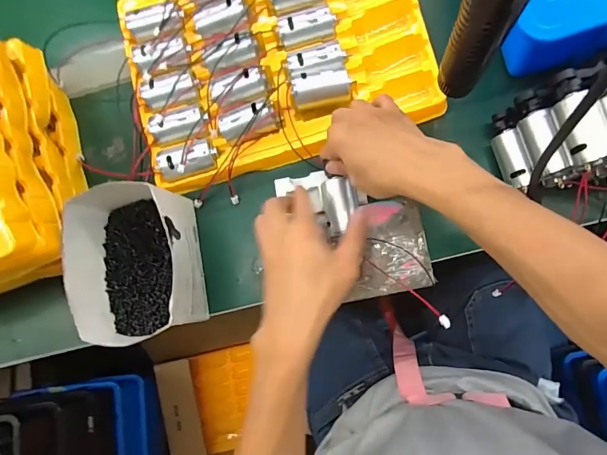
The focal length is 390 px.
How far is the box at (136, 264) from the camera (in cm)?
40.3
